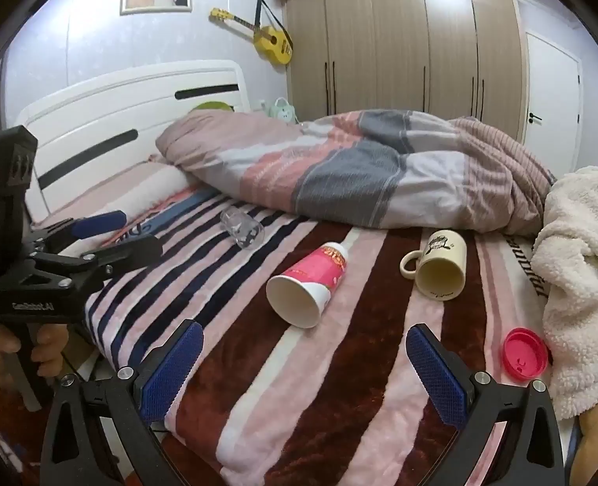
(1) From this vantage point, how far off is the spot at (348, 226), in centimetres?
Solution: roughly 52.0 cm
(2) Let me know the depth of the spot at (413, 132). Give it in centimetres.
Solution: roughly 54.5 cm
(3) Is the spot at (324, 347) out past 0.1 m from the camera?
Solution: yes
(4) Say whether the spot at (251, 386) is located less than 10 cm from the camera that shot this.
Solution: no
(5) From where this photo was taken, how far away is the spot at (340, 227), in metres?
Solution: roughly 0.518 m
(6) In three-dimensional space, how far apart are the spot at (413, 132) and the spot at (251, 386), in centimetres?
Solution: roughly 66.2 cm
